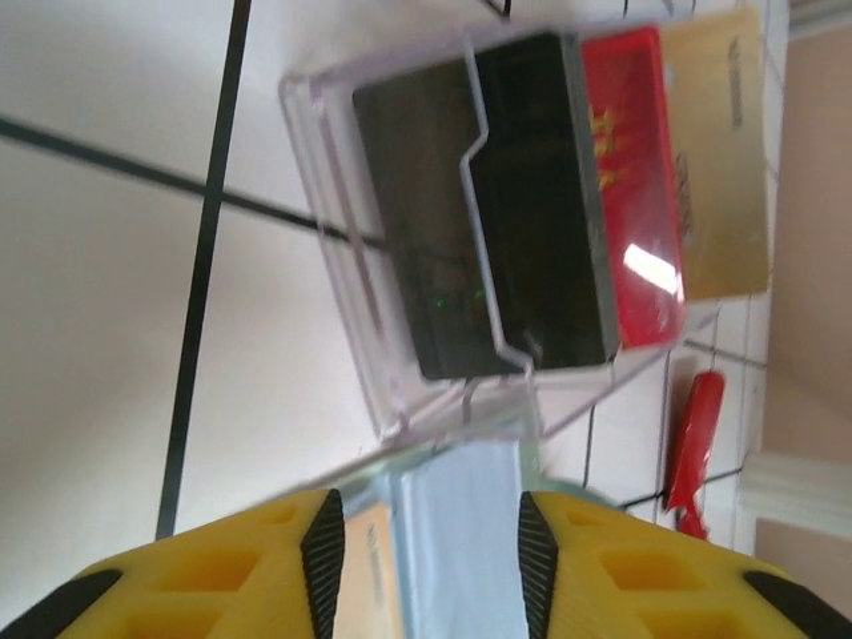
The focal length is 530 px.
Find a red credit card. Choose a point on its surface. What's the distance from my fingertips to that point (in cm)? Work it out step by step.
Where the fingertips would meet: at (431, 514), depth: about 9.4 cm
Red credit card: at (626, 85), depth: about 14.2 cm
Ahead = object depth - fingertip depth = 14.2 - 9.4 = 4.8 cm
Right of the fingertips: about 5.4 cm
Down from the fingertips: about -9.9 cm
Total distance = sqrt(ahead^2 + right^2 + down^2) = sqrt(4.8^2 + 5.4^2 + (-9.9)^2) = 12.3 cm
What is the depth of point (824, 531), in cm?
44.5
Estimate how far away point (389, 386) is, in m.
0.16
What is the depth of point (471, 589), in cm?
18.5
